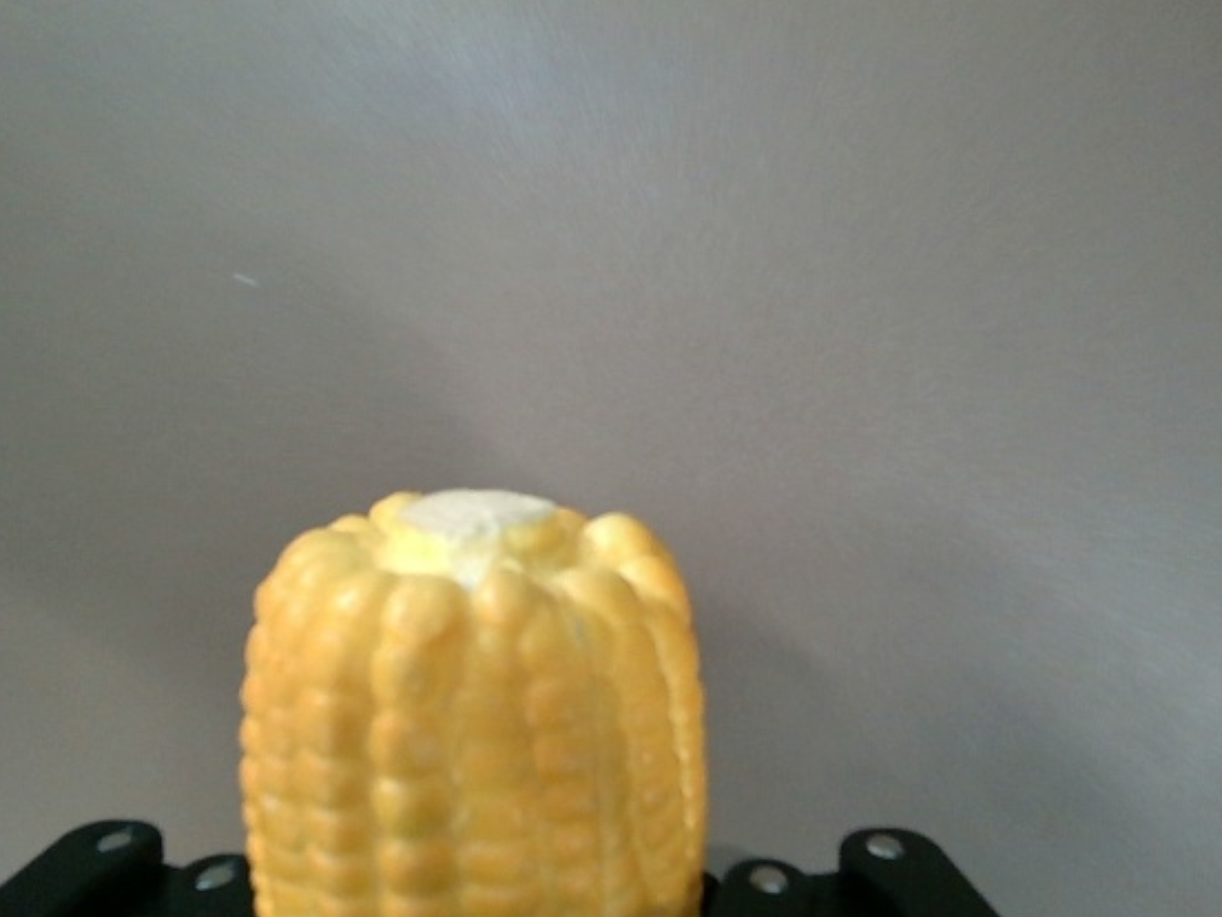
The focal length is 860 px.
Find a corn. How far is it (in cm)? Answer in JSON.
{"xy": [474, 802], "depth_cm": 8.2}
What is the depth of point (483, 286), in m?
0.180
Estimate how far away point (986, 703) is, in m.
0.182
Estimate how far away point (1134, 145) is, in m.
0.163
